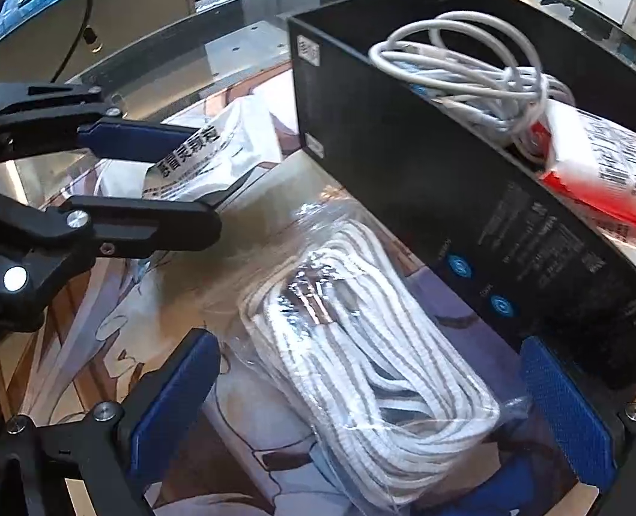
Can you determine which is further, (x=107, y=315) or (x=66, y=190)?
(x=66, y=190)

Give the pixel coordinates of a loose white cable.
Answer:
[472, 74]

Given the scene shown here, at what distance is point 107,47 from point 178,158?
1.981 feet

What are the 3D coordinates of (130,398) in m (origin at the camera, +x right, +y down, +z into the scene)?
(-0.048, 0.035, 0.078)

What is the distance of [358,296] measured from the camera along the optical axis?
0.398ft

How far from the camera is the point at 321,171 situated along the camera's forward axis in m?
0.175

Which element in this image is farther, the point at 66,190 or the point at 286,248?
the point at 66,190

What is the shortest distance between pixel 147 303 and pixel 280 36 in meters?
0.222

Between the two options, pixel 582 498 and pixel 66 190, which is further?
pixel 66 190

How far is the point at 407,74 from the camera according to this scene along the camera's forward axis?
0.093 m

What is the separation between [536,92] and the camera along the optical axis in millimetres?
112

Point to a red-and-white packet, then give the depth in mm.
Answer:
(604, 164), 95 mm

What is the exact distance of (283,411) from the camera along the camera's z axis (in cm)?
12.5

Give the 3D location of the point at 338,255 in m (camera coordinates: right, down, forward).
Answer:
(0.007, -0.001, 0.132)

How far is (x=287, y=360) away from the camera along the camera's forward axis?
4.50 inches

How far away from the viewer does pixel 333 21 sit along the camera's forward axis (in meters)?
0.130

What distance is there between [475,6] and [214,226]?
17.5 centimetres

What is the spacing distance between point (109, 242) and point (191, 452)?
0.080 m

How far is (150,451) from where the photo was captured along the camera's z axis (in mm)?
70
